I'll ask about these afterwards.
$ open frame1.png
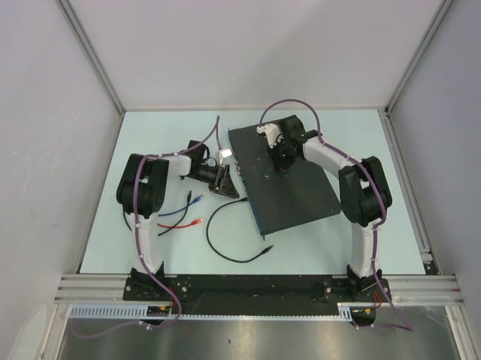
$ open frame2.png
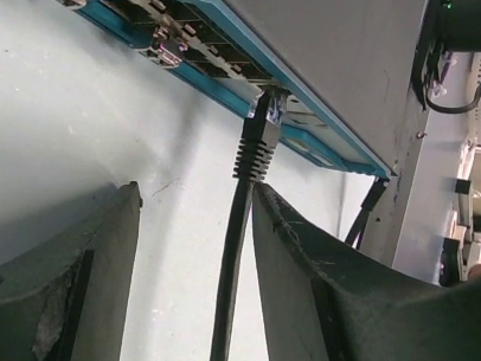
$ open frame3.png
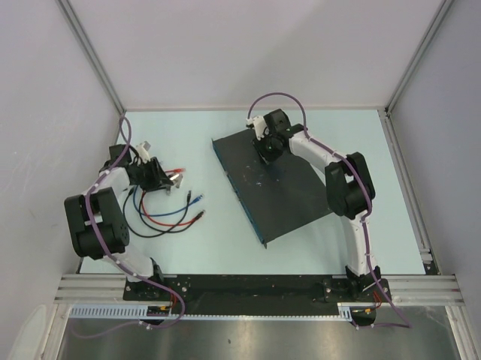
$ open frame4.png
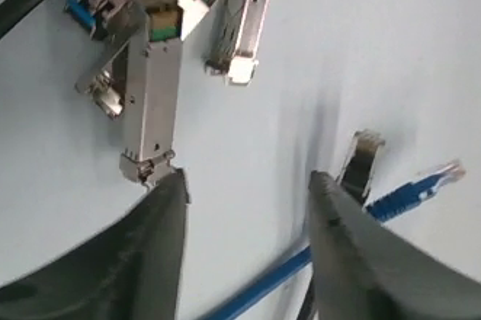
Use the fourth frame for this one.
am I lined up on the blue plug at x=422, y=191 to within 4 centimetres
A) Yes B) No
B
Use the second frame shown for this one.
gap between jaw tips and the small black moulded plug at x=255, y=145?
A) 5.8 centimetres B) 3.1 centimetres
B
